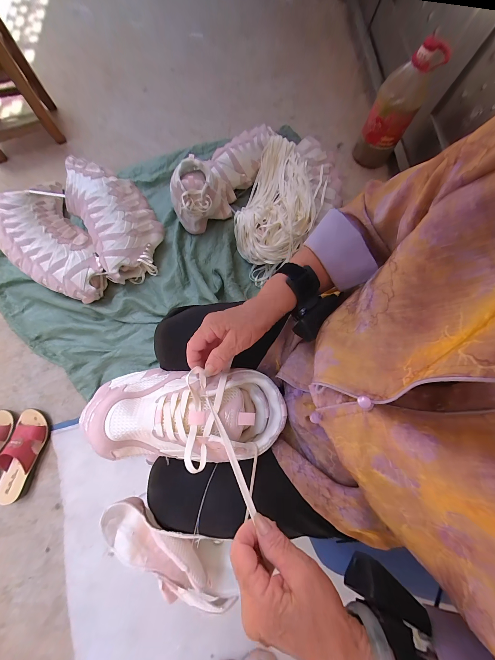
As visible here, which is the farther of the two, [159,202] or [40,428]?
[159,202]

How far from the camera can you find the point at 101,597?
589 mm

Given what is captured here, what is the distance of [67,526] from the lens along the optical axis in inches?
24.24

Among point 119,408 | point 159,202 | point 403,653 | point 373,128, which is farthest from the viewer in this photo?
point 373,128

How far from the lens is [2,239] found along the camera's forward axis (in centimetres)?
73.1

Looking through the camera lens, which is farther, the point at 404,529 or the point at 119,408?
the point at 119,408

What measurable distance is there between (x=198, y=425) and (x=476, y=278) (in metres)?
0.29

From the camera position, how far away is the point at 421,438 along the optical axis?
154 mm

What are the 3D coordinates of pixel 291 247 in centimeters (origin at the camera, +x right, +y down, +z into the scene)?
(13.9, -26.4, 75.7)

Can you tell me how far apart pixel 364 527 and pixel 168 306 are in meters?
0.70

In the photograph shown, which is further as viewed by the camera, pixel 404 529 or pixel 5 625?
pixel 5 625

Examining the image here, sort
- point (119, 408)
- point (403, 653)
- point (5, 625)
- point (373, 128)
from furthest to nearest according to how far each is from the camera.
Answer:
1. point (373, 128)
2. point (5, 625)
3. point (119, 408)
4. point (403, 653)

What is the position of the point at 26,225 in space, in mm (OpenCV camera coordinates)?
(-683, -323, 735)

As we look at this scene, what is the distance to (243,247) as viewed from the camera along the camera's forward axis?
0.82 meters

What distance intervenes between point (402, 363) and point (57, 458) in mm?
887

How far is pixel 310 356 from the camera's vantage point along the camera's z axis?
328 mm

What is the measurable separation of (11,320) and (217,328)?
2.861ft

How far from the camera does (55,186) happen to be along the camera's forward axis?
0.86 meters

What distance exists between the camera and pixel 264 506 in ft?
1.03

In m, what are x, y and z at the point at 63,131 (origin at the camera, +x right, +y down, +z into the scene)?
(-0.794, -0.855, 1.025)

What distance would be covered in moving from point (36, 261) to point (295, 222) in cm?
78.7

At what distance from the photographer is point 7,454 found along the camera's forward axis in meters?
0.60

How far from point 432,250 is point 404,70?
3.704 ft
